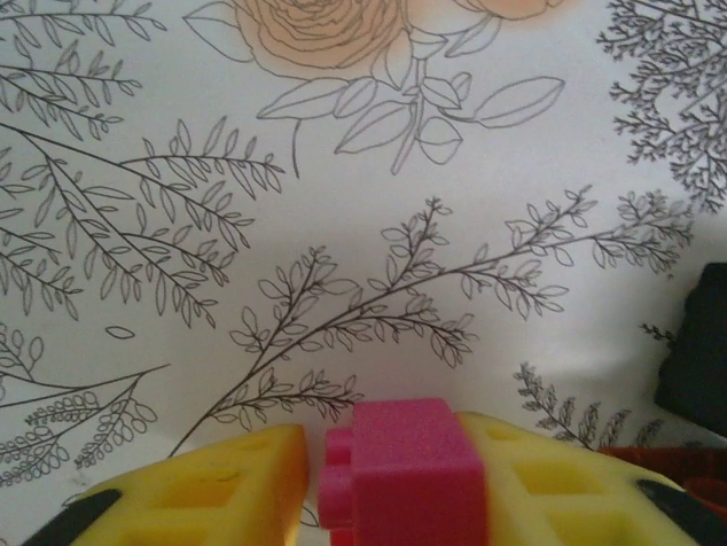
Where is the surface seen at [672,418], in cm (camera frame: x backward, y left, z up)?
(-9.6, -6.8, -3.2)

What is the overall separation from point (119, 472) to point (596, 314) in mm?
106

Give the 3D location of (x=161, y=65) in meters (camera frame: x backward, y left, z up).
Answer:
(-0.091, 0.041, 0.042)

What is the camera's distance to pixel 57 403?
0.092 metres

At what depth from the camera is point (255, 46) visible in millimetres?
92

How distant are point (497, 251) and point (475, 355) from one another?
2.2 centimetres

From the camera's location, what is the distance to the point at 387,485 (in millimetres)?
66

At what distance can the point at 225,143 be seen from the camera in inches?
3.62

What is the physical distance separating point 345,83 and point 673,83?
0.070 meters

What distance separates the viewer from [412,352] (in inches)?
3.70

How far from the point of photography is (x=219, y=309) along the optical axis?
93 mm

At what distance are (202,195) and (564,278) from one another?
0.256ft

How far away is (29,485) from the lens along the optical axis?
0.092m

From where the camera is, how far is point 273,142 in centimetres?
9.2

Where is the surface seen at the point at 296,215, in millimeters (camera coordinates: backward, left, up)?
(-93, 14, 12)

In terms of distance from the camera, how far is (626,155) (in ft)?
0.310

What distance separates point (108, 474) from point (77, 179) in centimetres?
6.1

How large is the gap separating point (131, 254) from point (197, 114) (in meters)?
0.032
